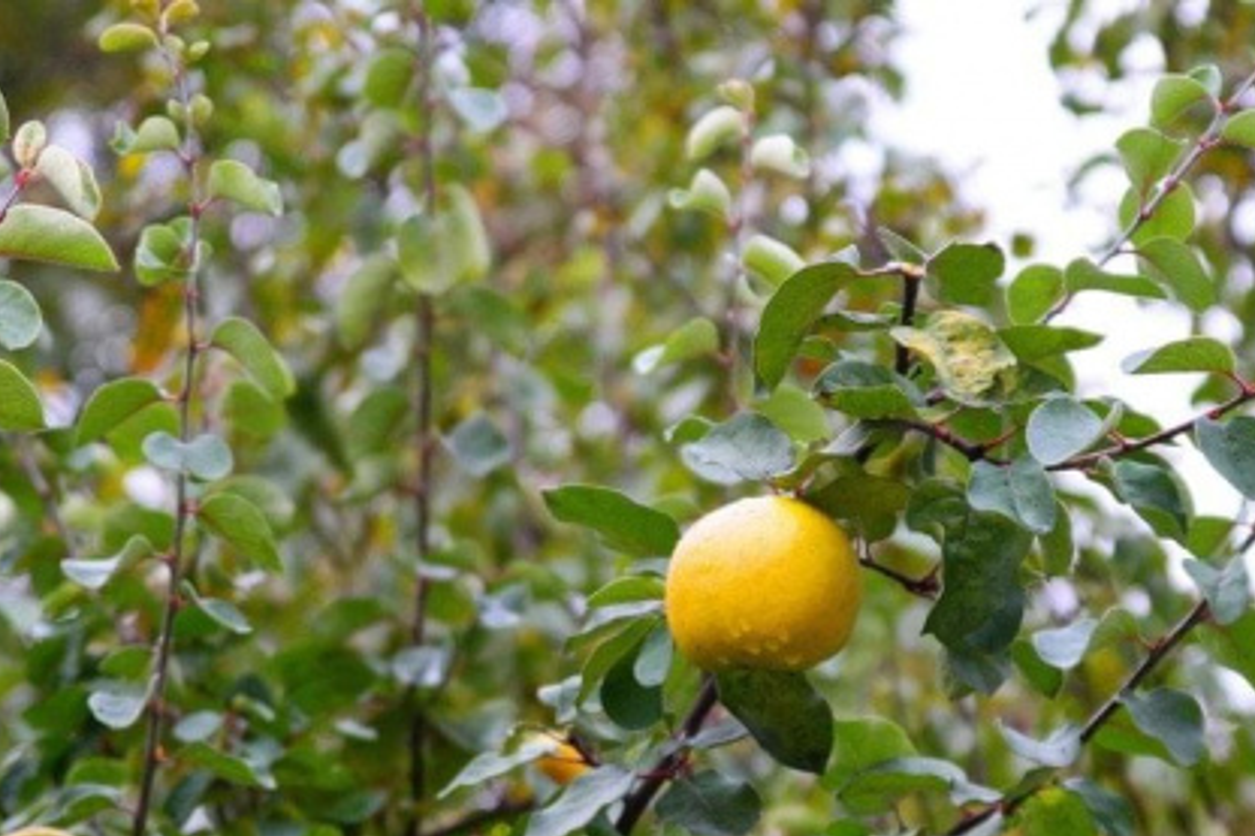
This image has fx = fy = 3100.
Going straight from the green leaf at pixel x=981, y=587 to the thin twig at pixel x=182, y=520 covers 1.3 ft.
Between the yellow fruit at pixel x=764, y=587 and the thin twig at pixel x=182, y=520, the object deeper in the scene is the thin twig.
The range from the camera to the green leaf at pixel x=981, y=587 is 3.7 ft.
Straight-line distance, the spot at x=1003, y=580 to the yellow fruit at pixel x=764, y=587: 0.3 ft.
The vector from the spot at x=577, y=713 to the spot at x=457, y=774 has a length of 1.1 ft.
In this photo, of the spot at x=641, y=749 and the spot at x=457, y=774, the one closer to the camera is the spot at x=641, y=749.
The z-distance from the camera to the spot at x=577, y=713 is 4.1 ft.
